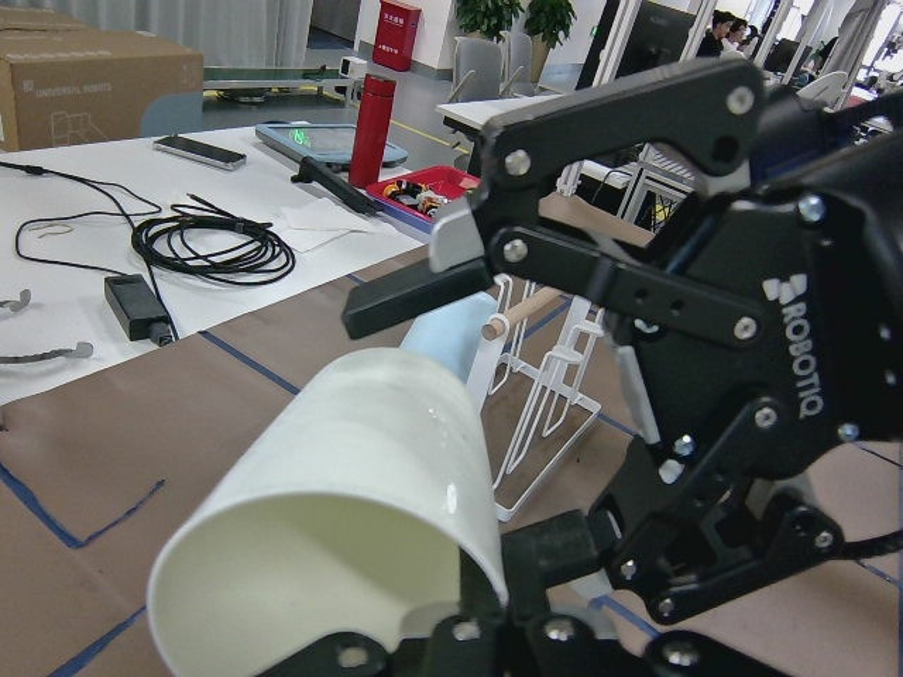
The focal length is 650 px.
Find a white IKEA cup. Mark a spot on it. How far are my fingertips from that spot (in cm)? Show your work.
Where the fingertips would meet: pixel (505, 575), depth ≈ 16.0 cm
White IKEA cup: pixel (333, 529), depth ≈ 17.6 cm
Forward = object depth - fingertip depth = 17.6 - 16.0 = 1.6 cm
Right of the fingertips ≈ -4.5 cm
Down from the fingertips ≈ -0.7 cm
Distance = sqrt(forward^2 + right^2 + down^2) = sqrt(1.6^2 + (-4.5)^2 + (-0.7)^2) = 4.8 cm
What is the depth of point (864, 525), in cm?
70.4
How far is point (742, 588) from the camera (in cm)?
18.7
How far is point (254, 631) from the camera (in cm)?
15.4
